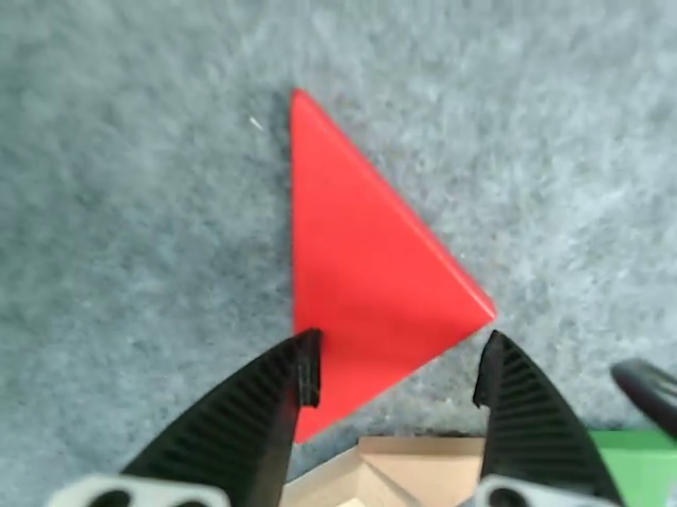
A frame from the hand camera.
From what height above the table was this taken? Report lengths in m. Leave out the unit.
0.109
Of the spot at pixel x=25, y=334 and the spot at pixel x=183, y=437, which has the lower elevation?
spot at pixel x=25, y=334
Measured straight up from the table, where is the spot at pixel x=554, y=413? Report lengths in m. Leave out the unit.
0.038
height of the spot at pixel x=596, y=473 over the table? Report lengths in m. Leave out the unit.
0.053
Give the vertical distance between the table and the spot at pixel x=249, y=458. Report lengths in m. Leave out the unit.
0.048
